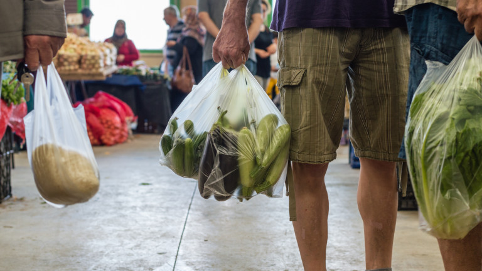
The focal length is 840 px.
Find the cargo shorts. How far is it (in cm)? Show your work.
Location: (339, 78)
Edges: (336, 27), (359, 157)
Size in pixels = √((359 - 336)² + (157 - 27)²) = 132 px
True size ≈ 39.7 cm
Depth = focal length × true size / size in pixels = 840 × 39.7 / 132 = 252.6 cm
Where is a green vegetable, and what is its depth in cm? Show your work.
Location: (246, 160)
Edges: (245, 127), (246, 196)
Size in pixels = √((246 - 245)² + (196 - 127)²) = 69 px
True size ≈ 20.0 cm
Depth = focal length × true size / size in pixels = 840 × 20.0 / 69 = 243.5 cm
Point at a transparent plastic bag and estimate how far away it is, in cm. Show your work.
Location: (59, 144)
Edges: (40, 66), (71, 203)
Size in pixels = √((71 - 40)² + (203 - 66)²) = 140 px
True size ≈ 46.0 cm
Depth = focal length × true size / size in pixels = 840 × 46.0 / 140 = 276.0 cm
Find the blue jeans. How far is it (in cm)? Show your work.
Location: (431, 43)
Edges: (398, 156), (442, 7)
Size in pixels = √((442 - 398)² + (156 - 7)²) = 155 px
True size ≈ 41.9 cm
Depth = focal length × true size / size in pixels = 840 × 41.9 / 155 = 227.1 cm
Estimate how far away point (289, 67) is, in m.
2.529
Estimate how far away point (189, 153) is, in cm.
253.8
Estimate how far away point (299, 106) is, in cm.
250.5
